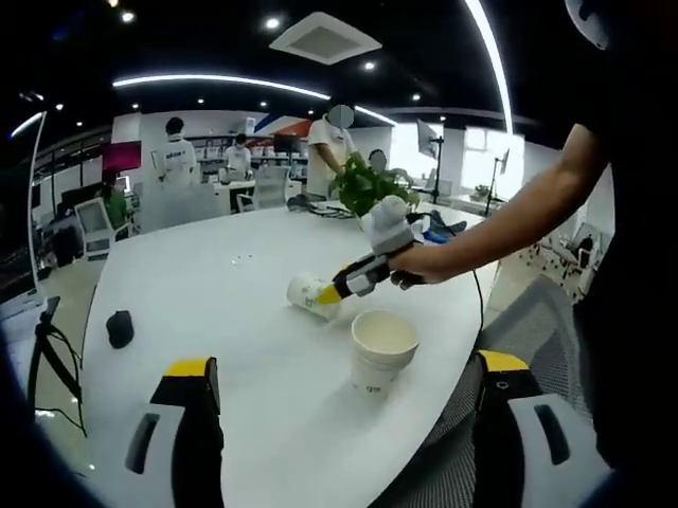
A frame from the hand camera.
Relative to the camera, the point at (267, 72) sits at a depth of 9.8 feet.
The depth gap between the point at (466, 215) and the farther point at (414, 79) is 5.3 feet.
In the depth comparison of the point at (516, 264) and the point at (172, 277), the closer one is the point at (172, 277).
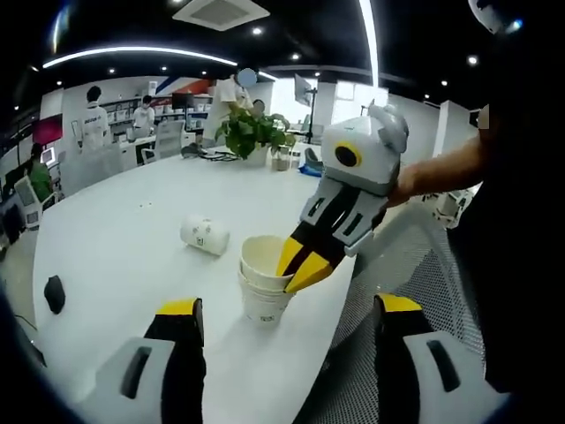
Relative to the camera, the point at (183, 67) sits at a depth of 11.6 feet.
The depth gap between the point at (336, 302) and the farther point at (282, 90) is 15.9 feet.
In the depth comparison of the point at (429, 226) and the point at (180, 115), the closer one is the point at (429, 226).
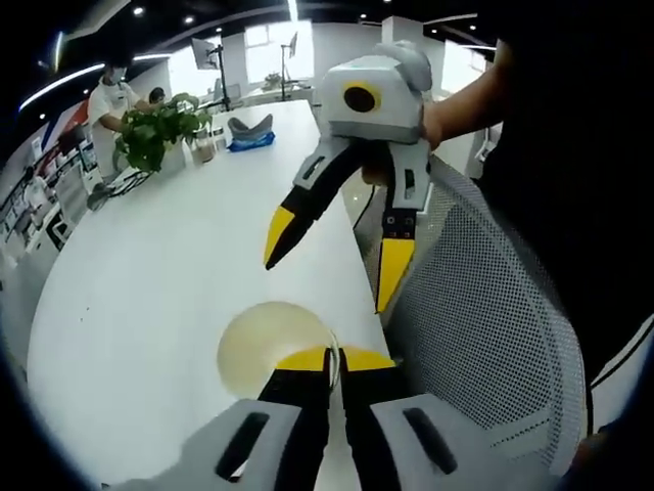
Relative to the camera, the point at (171, 206) sits at a depth of 1.5 feet.
The depth gap between the point at (367, 135) and the farther point at (359, 344) is 0.3 feet.
In the depth comparison of the point at (420, 237) and the point at (293, 229), the closer one is the point at (293, 229).
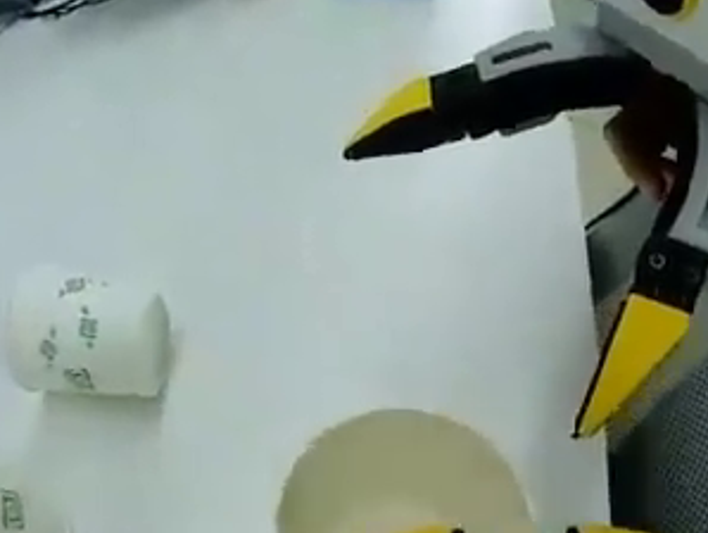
Relative to the camera, the point at (196, 331) sits at a depth of 0.9 feet.
The depth gap between the point at (554, 455) and the farther point at (210, 117) is 0.7 feet.
In the depth comparison of the point at (378, 274) and the point at (450, 379), the closer one is the point at (450, 379).
